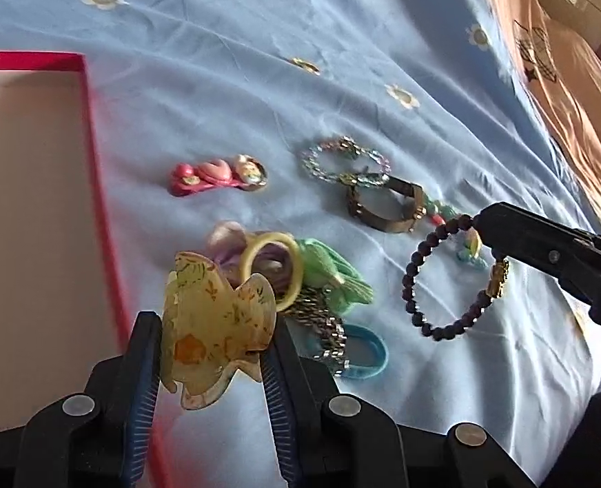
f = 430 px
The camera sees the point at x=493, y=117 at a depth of 60 centimeters.
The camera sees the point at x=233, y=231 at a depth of 21 centimeters.
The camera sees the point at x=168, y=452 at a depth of 15 centimeters.
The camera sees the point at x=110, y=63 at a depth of 27 centimeters.
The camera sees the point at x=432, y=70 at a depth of 59 centimeters.
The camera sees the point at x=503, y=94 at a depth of 61 centimeters.
